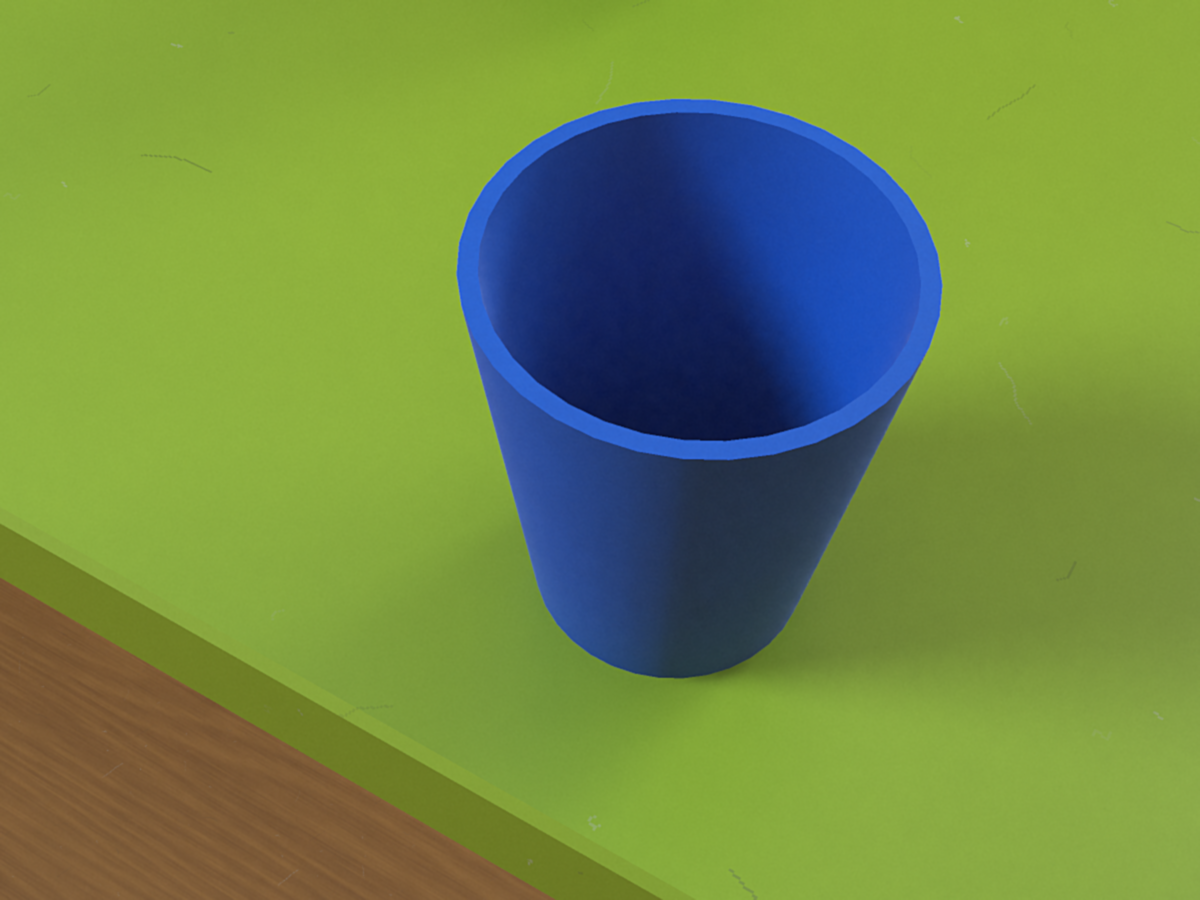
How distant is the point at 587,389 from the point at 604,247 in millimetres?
30

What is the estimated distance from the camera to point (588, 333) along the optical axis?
0.931 ft

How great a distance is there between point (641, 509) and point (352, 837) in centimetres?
109.0

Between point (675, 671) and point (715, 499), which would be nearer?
point (715, 499)

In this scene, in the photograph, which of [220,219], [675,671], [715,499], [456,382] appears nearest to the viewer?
[715,499]

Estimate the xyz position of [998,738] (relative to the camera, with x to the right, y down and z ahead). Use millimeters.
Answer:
(67, 48, 282)

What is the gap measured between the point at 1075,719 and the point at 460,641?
4.15 inches

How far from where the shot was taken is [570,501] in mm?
242

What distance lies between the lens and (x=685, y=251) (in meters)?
0.277

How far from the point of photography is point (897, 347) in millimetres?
244

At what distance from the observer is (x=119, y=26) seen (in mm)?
384

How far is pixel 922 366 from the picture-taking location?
33.0 centimetres

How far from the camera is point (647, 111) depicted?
0.846 feet

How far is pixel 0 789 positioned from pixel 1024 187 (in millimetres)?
1121

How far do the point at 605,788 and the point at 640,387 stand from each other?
0.071 m

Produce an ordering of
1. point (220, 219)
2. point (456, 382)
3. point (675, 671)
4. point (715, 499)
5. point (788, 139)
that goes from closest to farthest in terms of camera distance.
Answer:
point (715, 499)
point (788, 139)
point (675, 671)
point (456, 382)
point (220, 219)

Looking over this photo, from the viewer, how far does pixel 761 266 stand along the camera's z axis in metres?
0.276

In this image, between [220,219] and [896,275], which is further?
[220,219]

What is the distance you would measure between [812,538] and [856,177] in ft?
0.179

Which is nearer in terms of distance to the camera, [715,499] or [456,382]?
[715,499]

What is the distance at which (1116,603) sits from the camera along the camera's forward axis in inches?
11.76

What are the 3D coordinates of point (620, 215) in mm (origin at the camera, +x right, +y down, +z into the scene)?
(3, -38, 270)

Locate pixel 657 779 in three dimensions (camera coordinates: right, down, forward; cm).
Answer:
(0.9, 5.4, 27.7)
